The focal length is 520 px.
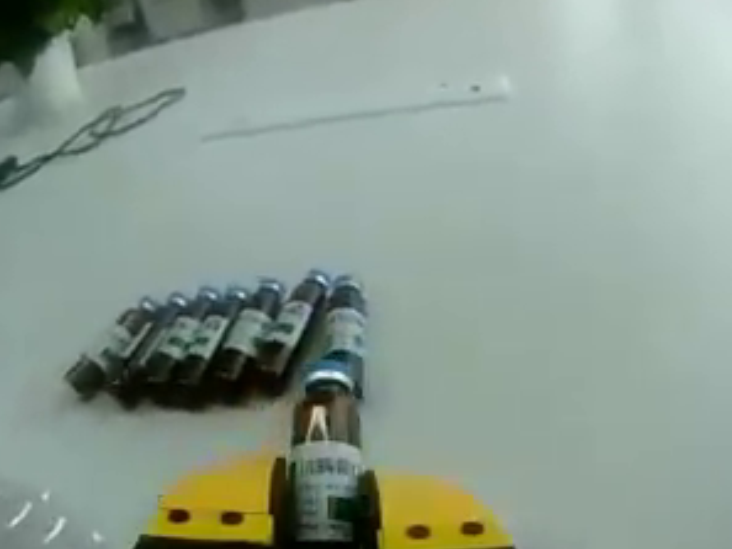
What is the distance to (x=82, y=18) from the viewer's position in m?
0.697

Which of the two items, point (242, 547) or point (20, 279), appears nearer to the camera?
point (242, 547)

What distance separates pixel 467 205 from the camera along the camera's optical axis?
306 mm

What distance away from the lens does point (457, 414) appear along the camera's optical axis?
0.200 metres

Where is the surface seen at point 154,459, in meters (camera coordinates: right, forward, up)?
(-0.092, 0.208, -0.084)

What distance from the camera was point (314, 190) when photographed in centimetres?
35.9

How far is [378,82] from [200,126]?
193 mm

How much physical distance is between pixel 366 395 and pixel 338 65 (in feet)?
1.518

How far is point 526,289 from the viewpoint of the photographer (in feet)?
0.801

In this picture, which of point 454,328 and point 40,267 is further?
point 40,267

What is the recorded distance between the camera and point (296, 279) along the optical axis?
0.287m

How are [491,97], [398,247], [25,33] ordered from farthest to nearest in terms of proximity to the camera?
[25,33], [491,97], [398,247]

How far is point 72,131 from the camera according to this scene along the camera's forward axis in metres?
0.641

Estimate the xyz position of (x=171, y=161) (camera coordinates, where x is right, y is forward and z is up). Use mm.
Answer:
(-184, 460, 105)

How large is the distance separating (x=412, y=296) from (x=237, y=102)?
0.390m

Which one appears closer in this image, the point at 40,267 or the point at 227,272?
the point at 227,272

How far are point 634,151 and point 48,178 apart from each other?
0.592m

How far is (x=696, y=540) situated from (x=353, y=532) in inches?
4.93

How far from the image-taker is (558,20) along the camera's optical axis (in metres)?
0.563

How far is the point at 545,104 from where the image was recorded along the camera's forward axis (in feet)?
1.275

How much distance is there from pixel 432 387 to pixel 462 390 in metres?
0.013

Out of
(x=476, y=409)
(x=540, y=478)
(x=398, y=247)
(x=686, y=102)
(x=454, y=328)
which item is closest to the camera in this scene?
(x=540, y=478)

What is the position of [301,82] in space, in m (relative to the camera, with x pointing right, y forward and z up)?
(-0.071, 0.552, 0.214)
